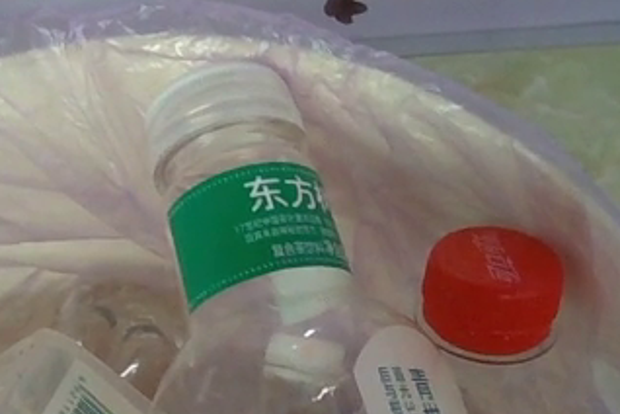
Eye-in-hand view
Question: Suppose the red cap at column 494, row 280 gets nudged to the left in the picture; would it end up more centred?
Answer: Yes

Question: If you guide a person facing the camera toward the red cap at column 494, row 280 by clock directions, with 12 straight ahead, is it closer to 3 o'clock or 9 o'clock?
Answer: 9 o'clock

